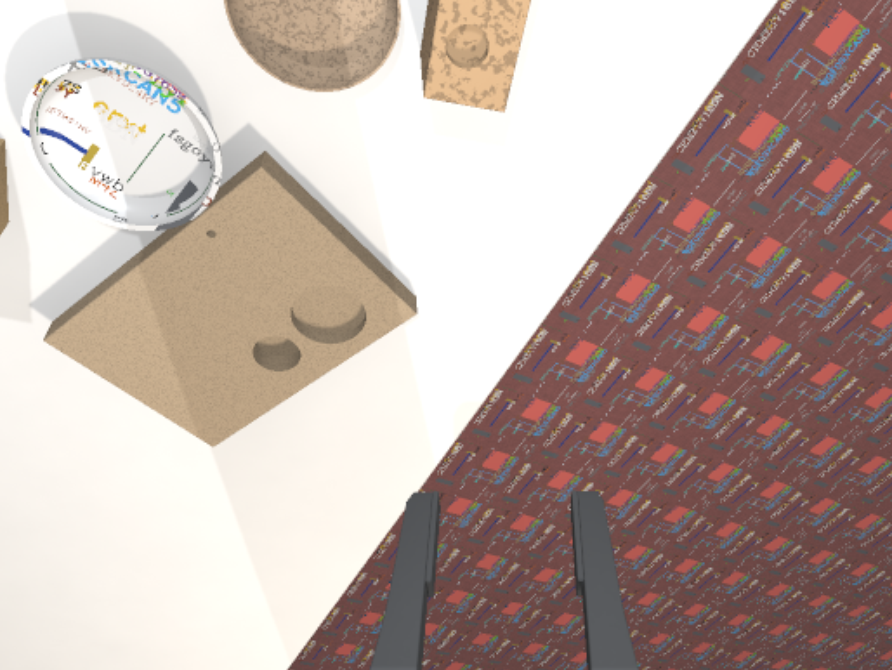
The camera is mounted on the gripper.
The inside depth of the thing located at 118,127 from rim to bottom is 0.5 in.
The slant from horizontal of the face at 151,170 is 0°.
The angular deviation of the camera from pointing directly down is 40°.
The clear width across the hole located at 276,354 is 1.1 in.
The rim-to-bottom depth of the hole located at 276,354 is 0.6 in.
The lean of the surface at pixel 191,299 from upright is 90°.
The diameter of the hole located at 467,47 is 0.7 in.
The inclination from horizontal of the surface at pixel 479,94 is 0°.
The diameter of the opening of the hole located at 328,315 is 1.8 in.
